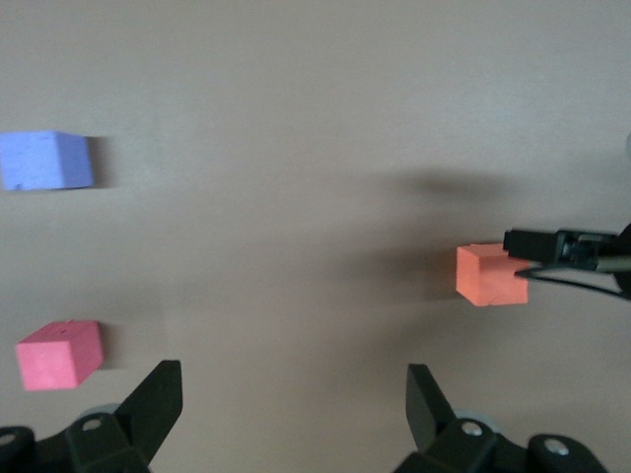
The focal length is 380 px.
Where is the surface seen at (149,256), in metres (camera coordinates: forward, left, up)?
(0.476, 0.212, -0.020)

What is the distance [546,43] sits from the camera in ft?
1.458

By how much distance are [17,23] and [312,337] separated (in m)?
0.497

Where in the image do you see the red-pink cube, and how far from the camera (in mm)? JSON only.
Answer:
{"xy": [59, 353], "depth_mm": 434}

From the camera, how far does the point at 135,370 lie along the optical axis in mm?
503

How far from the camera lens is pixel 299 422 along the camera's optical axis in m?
0.526

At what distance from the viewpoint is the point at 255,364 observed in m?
0.507

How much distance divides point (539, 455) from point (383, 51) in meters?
0.441

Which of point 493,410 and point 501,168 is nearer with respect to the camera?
point 501,168

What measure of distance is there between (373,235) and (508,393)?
0.299 m

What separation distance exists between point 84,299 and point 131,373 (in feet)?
0.382

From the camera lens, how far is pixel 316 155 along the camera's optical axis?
0.460 meters

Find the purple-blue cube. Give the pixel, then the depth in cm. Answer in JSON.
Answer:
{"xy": [44, 161], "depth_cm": 39.4}

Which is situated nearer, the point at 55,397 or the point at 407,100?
the point at 407,100

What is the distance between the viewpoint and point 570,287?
1.646ft

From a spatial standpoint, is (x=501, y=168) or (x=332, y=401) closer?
(x=501, y=168)

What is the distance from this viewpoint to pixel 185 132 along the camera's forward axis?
449mm

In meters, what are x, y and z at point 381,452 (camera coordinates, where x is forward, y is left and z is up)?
(0.539, -0.089, -0.301)

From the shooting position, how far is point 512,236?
352mm

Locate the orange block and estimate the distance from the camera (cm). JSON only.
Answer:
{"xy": [489, 276], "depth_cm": 43.4}
